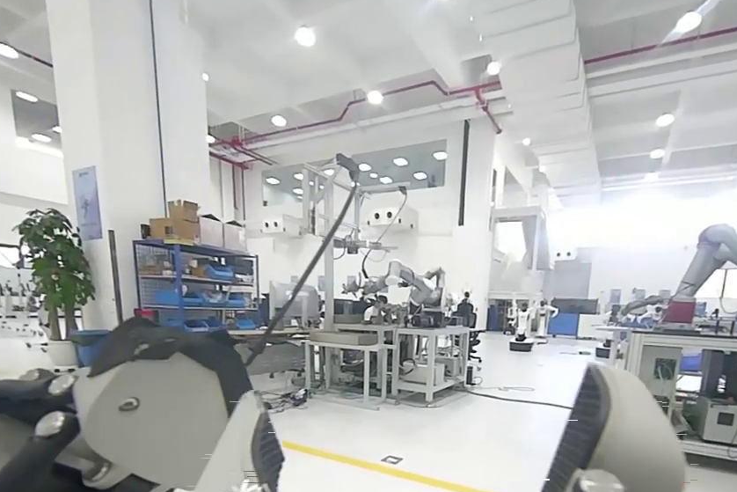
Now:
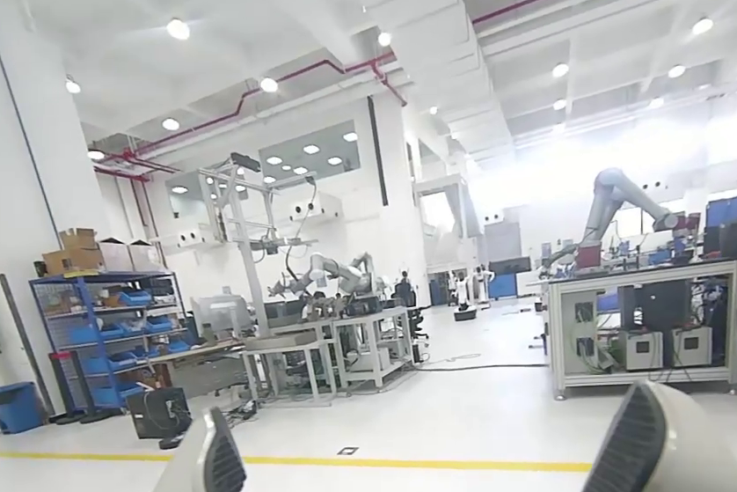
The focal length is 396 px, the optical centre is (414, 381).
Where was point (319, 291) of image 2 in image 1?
[383, 296]
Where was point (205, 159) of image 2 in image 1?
[303, 156]
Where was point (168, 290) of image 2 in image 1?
[249, 270]
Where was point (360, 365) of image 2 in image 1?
[413, 376]
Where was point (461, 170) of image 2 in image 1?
[542, 203]
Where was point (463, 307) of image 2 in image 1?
[520, 338]
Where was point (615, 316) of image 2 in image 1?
[691, 379]
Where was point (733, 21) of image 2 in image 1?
out of view
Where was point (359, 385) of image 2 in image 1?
[408, 395]
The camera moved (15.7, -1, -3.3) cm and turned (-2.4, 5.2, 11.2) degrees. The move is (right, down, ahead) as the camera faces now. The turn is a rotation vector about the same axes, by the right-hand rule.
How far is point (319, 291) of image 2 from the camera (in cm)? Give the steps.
In image 1: (383, 296)
Lens distortion: small
Without the rotation = (383, 296) rotated by (2.4, -5.2, -11.2) degrees = (328, 289)
Parallax in x = 328 − 319 = 9 px, too small to triangulate
Estimated depth ≈ 433.4 cm
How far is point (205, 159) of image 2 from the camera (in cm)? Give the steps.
In image 1: (303, 156)
Lens distortion: small
Without the rotation = (303, 156) rotated by (2.4, -5.2, -11.2) degrees = (214, 156)
Parallax in x = 214 − 205 = 9 px, too small to triangulate
Estimated depth ≈ 632.4 cm
